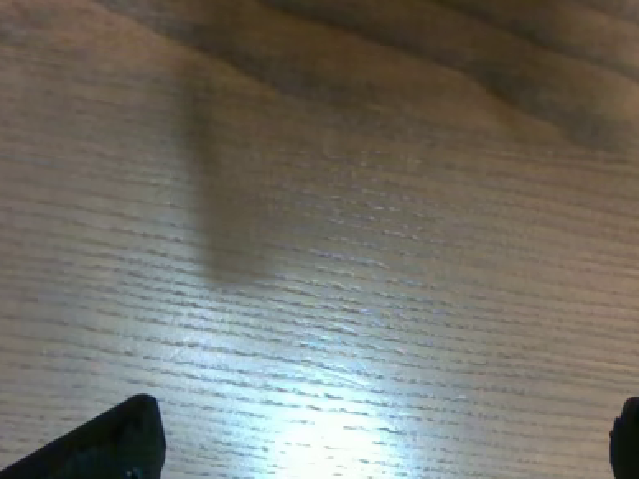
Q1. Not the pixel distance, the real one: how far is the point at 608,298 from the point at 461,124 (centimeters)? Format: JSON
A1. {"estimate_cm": 7.3}

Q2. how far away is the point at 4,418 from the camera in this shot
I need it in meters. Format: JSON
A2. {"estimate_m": 0.167}

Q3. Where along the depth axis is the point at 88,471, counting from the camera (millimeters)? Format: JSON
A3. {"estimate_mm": 82}

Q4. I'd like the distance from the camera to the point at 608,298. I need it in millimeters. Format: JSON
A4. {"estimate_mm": 158}

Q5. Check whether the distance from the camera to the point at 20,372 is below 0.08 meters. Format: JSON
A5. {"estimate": false}

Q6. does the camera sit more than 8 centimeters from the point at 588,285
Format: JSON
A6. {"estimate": true}

